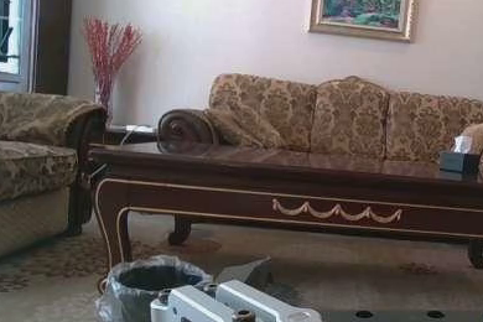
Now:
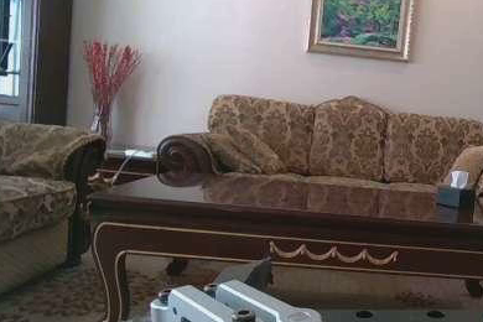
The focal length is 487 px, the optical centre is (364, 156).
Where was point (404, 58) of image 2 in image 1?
[406, 38]
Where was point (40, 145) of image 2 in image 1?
[41, 112]
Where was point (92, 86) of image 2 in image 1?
[92, 65]
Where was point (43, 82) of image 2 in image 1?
[44, 60]
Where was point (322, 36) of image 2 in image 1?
[324, 16]
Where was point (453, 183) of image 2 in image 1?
[457, 149]
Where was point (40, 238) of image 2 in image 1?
[41, 203]
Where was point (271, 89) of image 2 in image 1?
[273, 69]
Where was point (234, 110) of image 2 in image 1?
[236, 89]
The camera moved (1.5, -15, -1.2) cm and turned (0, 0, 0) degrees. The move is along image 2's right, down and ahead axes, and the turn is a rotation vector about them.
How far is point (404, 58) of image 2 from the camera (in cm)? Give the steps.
Same point in image 1: (406, 38)
Lens distortion: small
Corrected for the turn = (406, 38) rotated by (0, 0, 0) degrees = (406, 38)
Parallax in y = 38 - 58 = -20 px
Pixels from centre = 38 - 156 = -118 px
Depth = (focal length · move down - pixels from centre · move ahead) / parallax = (487 · (-15) - (-118) · (-1.2)) / (-20) = (-7305 - 141.6) / (-20) = -7446.6 / (-20) = 372.3 cm
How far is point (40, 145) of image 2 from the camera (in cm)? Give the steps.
Same point in image 1: (41, 112)
Lens distortion: small
Corrected for the turn = (41, 112) rotated by (0, 0, 0) degrees = (41, 112)
Parallax in y = 112 - 145 = -33 px
Pixels from centre = 112 - 156 = -44 px
Depth = (focal length · move down - pixels from centre · move ahead) / parallax = (487 · (-15) - (-44) · (-1.2)) / (-33) = (-7305 - 52.8) / (-33) = -7357.8 / (-33) = 223.0 cm
